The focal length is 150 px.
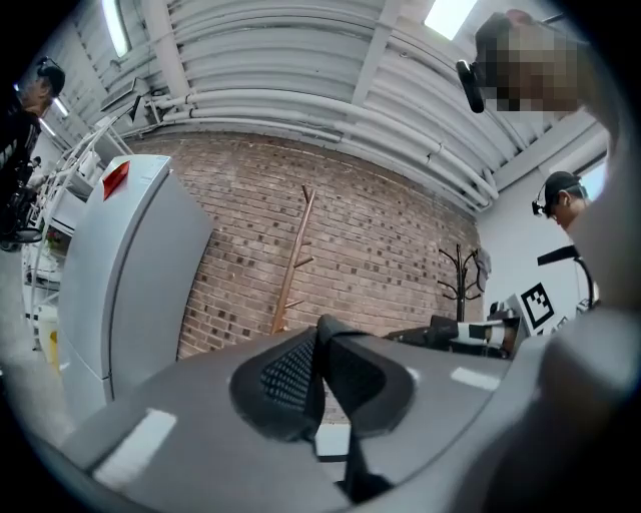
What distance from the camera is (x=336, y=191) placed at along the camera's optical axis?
1116mm

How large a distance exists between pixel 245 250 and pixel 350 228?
718 millimetres

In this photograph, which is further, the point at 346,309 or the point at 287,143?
the point at 287,143

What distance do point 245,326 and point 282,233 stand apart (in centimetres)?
61.6

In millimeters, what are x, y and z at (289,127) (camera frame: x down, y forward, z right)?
(-1113, 1061, -251)

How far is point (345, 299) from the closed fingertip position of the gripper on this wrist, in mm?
851

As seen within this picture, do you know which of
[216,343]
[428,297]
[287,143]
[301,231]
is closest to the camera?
[301,231]

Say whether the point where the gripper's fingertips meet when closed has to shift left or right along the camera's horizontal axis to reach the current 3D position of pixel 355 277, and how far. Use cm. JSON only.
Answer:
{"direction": "right", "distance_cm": 22.8}

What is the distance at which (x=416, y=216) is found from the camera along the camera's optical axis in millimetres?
1194

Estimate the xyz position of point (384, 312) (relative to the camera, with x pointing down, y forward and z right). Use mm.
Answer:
(378, 932, 438)

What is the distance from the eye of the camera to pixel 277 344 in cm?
7.3

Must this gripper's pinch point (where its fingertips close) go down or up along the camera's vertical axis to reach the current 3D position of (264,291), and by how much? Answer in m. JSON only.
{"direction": "down", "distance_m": 0.157}

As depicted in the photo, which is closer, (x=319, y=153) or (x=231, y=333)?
(x=231, y=333)

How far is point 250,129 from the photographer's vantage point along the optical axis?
46.48 inches

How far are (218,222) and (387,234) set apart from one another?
4.012ft

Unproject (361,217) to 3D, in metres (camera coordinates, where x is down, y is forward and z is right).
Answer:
(-0.286, 1.087, 0.316)

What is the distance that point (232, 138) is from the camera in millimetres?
1133

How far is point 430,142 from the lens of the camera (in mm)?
908

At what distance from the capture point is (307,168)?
3.737ft

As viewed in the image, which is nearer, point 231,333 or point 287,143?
point 231,333

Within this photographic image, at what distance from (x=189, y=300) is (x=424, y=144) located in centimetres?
210.8

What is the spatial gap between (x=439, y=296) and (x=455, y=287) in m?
0.257

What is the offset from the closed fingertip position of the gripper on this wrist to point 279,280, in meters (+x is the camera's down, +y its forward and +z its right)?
(0.093, 0.779, -0.244)

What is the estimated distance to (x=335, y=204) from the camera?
108.1 centimetres

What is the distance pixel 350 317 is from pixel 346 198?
0.855 metres

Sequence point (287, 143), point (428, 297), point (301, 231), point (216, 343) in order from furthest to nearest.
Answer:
1. point (287, 143)
2. point (428, 297)
3. point (216, 343)
4. point (301, 231)

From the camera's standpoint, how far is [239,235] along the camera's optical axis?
0.916m
